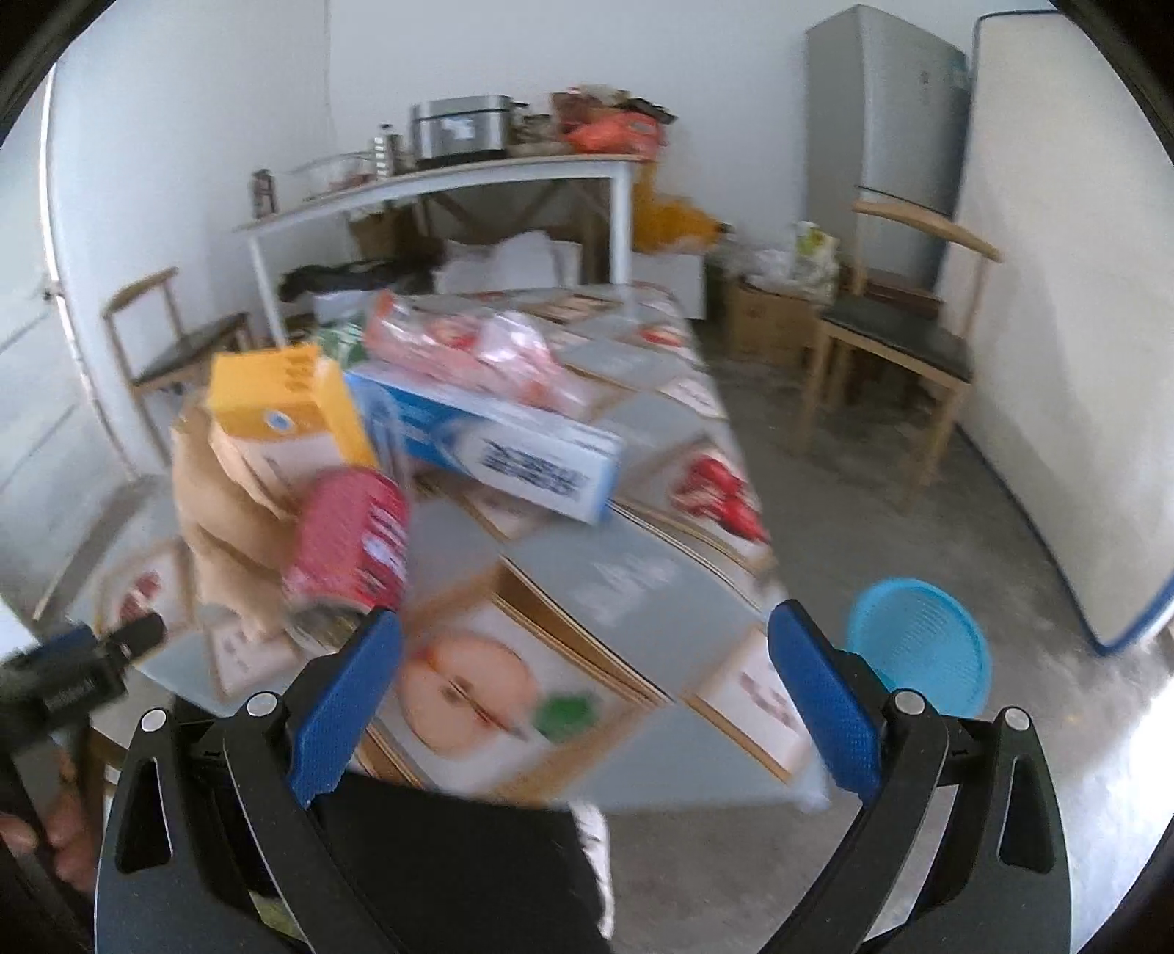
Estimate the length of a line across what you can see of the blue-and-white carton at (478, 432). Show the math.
Actual size ≈ 5.3 cm
Opposite edges: (464, 473), (492, 396)
Apparent size = √((492 - 464)² + (473 - 396)²) = 82 px
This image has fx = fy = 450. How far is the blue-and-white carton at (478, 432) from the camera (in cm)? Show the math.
Depth = focal length · actual size / apparent size = 450 · 5.3 / 82 = 29.1 cm
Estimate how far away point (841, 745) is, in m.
0.064
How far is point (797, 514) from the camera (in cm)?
97.5
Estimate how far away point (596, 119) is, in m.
1.198
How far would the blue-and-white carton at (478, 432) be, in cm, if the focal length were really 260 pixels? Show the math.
Depth = focal length · actual size / apparent size = 260 · 5.3 / 82 = 16.8 cm
